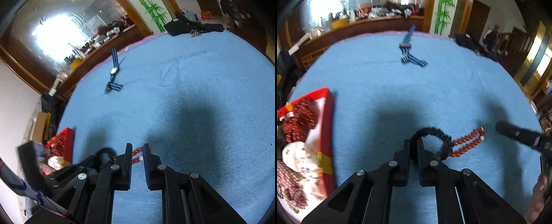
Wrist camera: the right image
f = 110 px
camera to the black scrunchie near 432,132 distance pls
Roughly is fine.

About 14 cm.

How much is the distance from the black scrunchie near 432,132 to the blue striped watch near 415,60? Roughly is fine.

About 18 cm.

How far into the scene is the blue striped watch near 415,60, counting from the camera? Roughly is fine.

About 24 cm.

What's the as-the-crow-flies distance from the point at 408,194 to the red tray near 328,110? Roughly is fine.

About 17 cm.

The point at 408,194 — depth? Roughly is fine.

About 10 cm.

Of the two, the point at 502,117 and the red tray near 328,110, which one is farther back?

The point at 502,117.

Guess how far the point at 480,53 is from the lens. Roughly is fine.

About 37 cm.

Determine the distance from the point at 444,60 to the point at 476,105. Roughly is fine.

About 17 cm.

